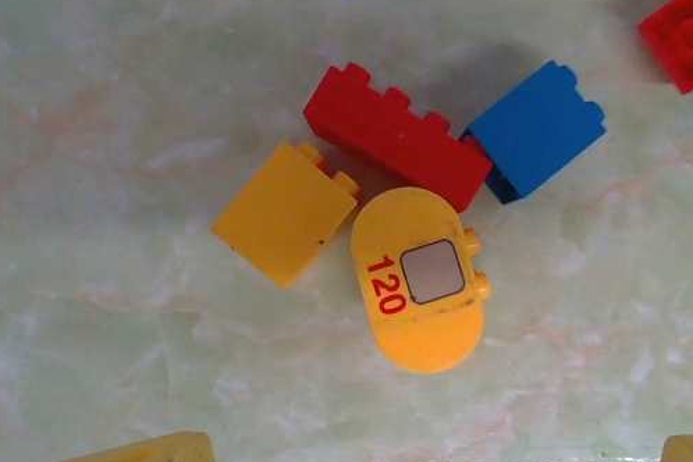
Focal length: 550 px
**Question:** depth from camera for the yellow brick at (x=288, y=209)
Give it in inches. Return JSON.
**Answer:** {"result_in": 7.1}

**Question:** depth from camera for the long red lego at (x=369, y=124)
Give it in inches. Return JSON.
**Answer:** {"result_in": 7.2}

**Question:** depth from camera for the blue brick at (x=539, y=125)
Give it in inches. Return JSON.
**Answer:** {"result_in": 7.4}

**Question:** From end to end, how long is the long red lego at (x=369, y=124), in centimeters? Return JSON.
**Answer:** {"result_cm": 6.3}

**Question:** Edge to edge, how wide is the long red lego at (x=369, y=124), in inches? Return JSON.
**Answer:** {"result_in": 0.9}

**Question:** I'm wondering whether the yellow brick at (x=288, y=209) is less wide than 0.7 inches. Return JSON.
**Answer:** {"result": false}

